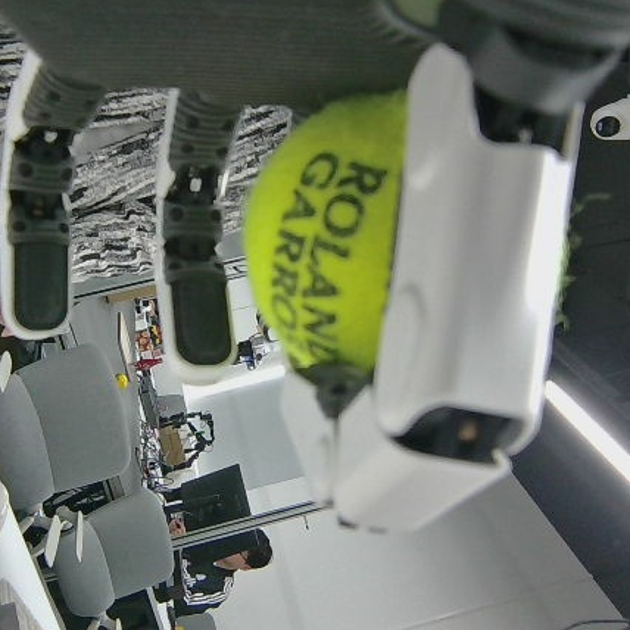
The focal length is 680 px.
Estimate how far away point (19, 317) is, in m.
0.19
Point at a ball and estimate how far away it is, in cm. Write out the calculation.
Pixel: (320, 225)
Opposite edges: (305, 368), (333, 103)
Span in pixels = √((333 − 305)² + (368 − 103)²) = 266 px
Real span ≈ 3.8 cm
Depth = focal length × real span / span in pixels = 680 × 3.8 / 266 = 9.7 cm
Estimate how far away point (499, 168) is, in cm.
6.9
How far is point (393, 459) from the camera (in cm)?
7.8
